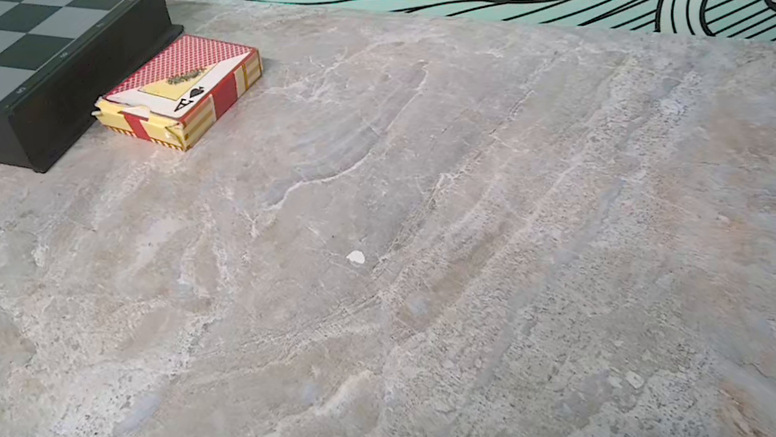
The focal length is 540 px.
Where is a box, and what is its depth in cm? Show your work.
Location: (186, 88)
Edges: (131, 135), (244, 45)
Size in pixels = sqrt((244 - 131)**2 + (135 - 45)**2) = 144 px
Physical size ~ 9.7 cm
Distance from the camera = focal length * physical size / size in pixels = 540 * 9.7 / 144 = 36.4 cm
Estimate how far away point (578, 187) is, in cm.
27.7
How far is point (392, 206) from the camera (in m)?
0.275
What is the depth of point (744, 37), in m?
0.397
